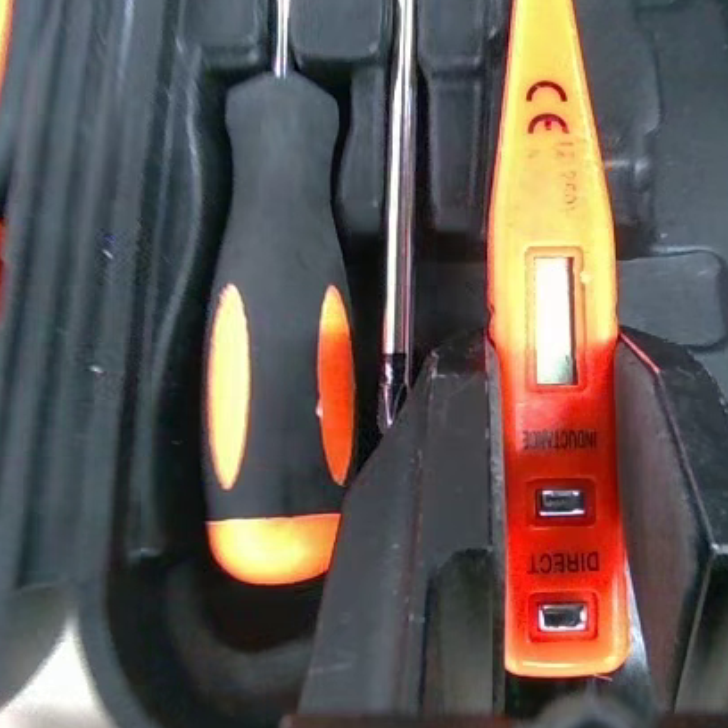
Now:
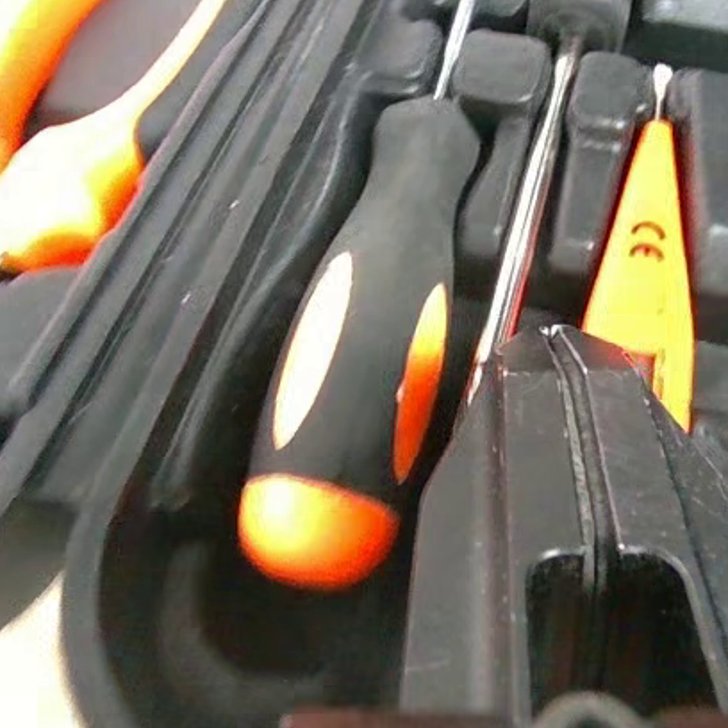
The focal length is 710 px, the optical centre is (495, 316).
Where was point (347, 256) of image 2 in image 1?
[234, 289]
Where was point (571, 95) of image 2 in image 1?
[419, 32]
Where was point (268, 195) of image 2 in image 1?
[139, 235]
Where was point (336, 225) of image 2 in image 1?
[216, 239]
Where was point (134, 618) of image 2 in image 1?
[153, 656]
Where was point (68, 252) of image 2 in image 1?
out of view
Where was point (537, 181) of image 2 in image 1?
[403, 146]
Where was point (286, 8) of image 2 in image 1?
out of view
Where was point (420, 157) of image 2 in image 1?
[279, 147]
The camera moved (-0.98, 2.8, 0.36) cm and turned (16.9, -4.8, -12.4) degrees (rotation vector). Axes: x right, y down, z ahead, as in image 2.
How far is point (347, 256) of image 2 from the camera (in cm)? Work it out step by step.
In image 1: (234, 289)
Lens distortion: small
Without the rotation = (234, 289) rotated by (-16.9, 4.8, 12.4) degrees = (284, 449)
Parallax in y = 449 - 256 = 193 px
Pixels from centre = 449 - 316 = 133 px
Depth = (focal length * move down - pixels from centre * move ahead) / parallax = (710 * 2.8 - 133 * 0.36) / 193 = (1988 - 47.88) / 193 = 1940.12 / 193 = 10.1 cm
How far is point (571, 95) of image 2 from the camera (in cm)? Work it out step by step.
In image 1: (419, 32)
Lens distortion: small
Without the rotation = (419, 32) rotated by (-16.9, 4.8, 12.4) degrees = (518, 252)
Parallax in y = 252 - 95 = 157 px
Pixels from centre = 252 - 316 = -64 px
Depth = (focal length * move down - pixels from centre * move ahead) / parallax = (710 * 2.8 - (-64) * 0.36) / 157 = (1988 - (-23.04)) / 157 = 2011.04 / 157 = 12.8 cm
